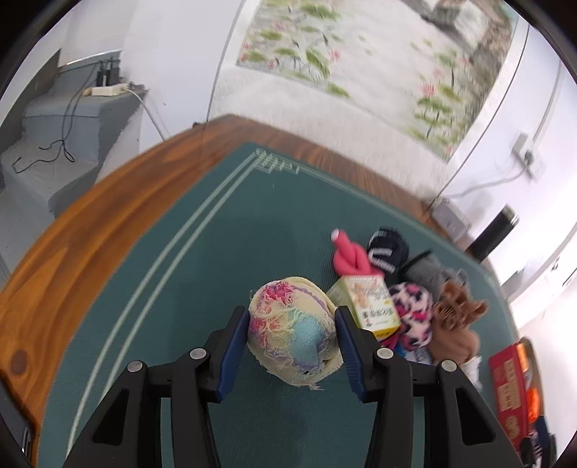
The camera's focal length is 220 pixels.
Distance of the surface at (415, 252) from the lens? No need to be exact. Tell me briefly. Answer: The camera sees the surface at (415, 252) at a depth of 34 centimeters.
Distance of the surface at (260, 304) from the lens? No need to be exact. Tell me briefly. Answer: The camera sees the surface at (260, 304) at a depth of 10 centimeters.
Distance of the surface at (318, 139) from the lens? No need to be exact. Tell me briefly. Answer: The camera sees the surface at (318, 139) at a depth of 53 centimeters.
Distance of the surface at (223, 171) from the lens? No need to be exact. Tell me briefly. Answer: The camera sees the surface at (223, 171) at a depth of 29 centimeters.
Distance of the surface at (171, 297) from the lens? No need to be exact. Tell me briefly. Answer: The camera sees the surface at (171, 297) at a depth of 15 centimeters.
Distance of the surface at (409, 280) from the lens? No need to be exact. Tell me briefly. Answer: The camera sees the surface at (409, 280) at a depth of 25 centimeters.
